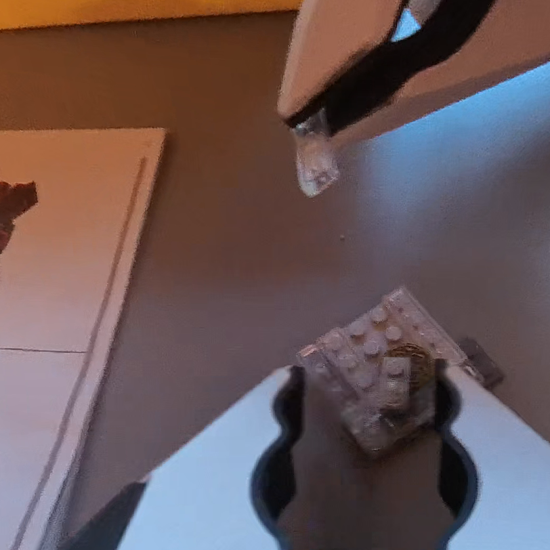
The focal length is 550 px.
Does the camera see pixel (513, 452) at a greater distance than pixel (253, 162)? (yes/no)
No
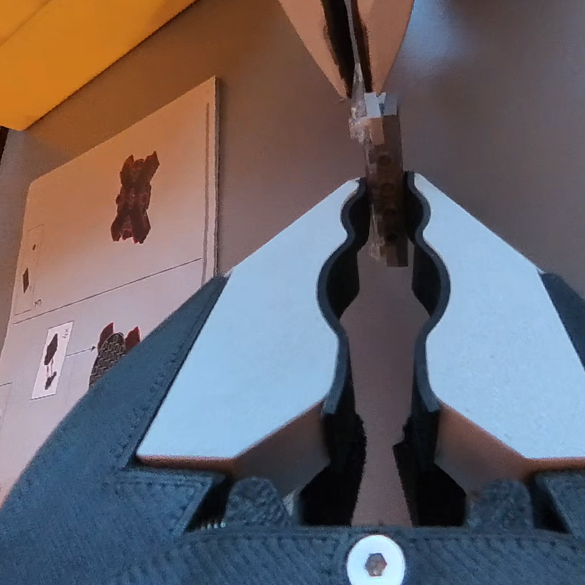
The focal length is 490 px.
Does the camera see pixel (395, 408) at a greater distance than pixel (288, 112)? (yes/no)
No
